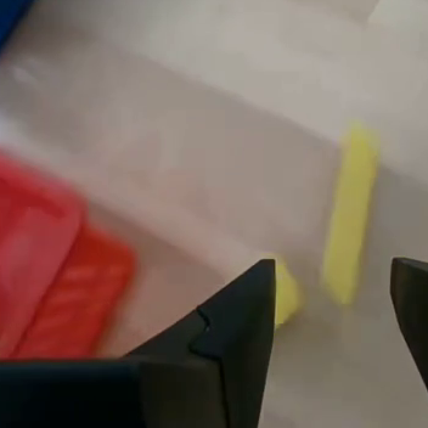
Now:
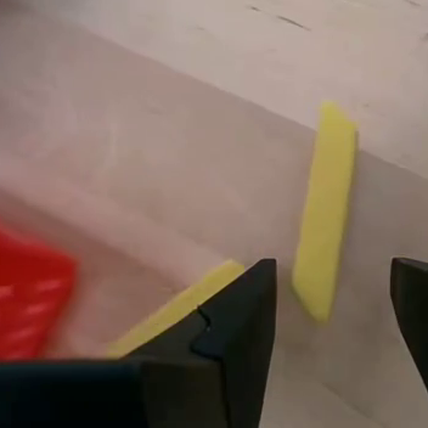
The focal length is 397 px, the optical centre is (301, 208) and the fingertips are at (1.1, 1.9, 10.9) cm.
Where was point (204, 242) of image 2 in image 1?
[244, 238]
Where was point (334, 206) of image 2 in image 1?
[357, 211]
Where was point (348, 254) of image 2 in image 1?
[368, 252]
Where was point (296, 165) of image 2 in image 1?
[323, 175]
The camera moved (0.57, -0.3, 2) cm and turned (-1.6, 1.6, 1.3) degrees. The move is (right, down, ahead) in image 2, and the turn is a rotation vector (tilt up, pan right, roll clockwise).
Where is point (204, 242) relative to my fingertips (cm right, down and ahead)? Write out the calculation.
In image 1: (244, 238)
Lens distortion: small
Without the rotation = (244, 238) rotated by (1.6, -1.6, -1.3) degrees = (233, 228)
Shift in x = 233 - 204 = 29 px
Pixels from centre = 233 - 301 = -68 px
Depth = (focal length * move right - pixels from centre * move ahead) / shift = (397 * 0.57 - (-68) * 2) / 29 = (226.29 - (-136)) / 29 = 362.29 / 29 = 12.5 cm
Right of the camera = (x - centre x) * depth / focal length = (204 - 301) * 12.5 / 397 = -3.1 cm
Down from the camera = (y - centre y) * depth / focal length = (242 - 208) * 12.5 / 397 = 1.1 cm
From the fingertips = (right, down, depth) - fingertips = (-3.1, 1.1, 12.5) - (1.1, 1.9, 10.9) = (-4.2, -0.8, 1.6) cm
Between the fingers? no
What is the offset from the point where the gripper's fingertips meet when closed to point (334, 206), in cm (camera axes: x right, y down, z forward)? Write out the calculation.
In image 1: (357, 211)
Lens distortion: small
Without the rotation = (357, 211) rotated by (1.6, -1.6, -1.3) degrees = (346, 199)
Shift in x = 346 - 334 = 12 px
Pixels from centre = 346 - 301 = 45 px
Depth = (focal length * move right - pixels from centre * move ahead) / shift = (397 * 0.57 - 45 * 2) / 12 = (226.29 - 90) / 12 = 136.29 / 12 = 11.4 cm
Right of the camera = (x - centre x) * depth / focal length = (334 - 301) * 11.4 / 397 = 0.9 cm
Down from the camera = (y - centre y) * depth / focal length = (206 - 208) * 11.4 / 397 = -0.1 cm
From the fingertips = (right, down, depth) - fingertips = (0.9, -0.1, 11.4) - (1.1, 1.9, 10.9) = (-0.2, -2.0, 0.5) cm
Between the fingers? maybe
